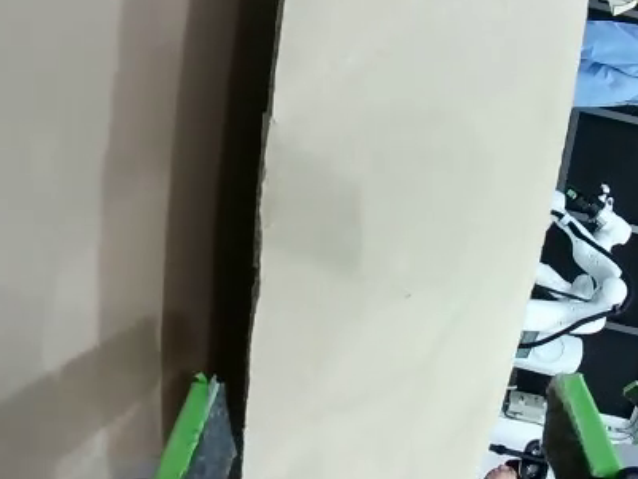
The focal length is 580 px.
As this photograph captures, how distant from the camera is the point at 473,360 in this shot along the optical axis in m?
0.203

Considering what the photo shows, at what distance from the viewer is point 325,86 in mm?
137

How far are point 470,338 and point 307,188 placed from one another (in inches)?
3.64

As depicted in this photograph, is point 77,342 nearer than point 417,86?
Yes

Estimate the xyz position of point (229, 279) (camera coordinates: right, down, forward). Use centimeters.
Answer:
(-2.9, 1.3, 18.8)

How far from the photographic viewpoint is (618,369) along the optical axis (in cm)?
460.6

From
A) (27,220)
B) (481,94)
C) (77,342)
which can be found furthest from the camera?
(481,94)

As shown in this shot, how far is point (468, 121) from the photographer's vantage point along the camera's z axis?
0.167 metres

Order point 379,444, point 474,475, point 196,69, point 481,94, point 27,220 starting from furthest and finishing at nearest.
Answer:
point 474,475 → point 379,444 → point 481,94 → point 196,69 → point 27,220

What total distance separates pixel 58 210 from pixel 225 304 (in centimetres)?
8.7

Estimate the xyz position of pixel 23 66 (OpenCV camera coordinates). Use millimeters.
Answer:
(-53, -30, 90)

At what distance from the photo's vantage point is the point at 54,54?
9.7cm

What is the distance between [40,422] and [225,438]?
49mm

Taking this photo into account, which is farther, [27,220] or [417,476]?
[417,476]

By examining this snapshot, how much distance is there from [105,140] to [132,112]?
10 millimetres

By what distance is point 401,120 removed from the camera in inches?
6.02

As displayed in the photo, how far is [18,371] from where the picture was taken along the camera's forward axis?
0.104m

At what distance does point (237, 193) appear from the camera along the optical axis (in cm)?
17.9

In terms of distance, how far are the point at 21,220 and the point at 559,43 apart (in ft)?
0.574

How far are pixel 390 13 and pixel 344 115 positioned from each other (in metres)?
0.030

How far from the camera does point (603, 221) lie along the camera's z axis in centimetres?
225.8

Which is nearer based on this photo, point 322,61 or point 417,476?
point 322,61

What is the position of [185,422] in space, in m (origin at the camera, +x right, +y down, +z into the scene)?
(-0.032, 0.043, 0.129)
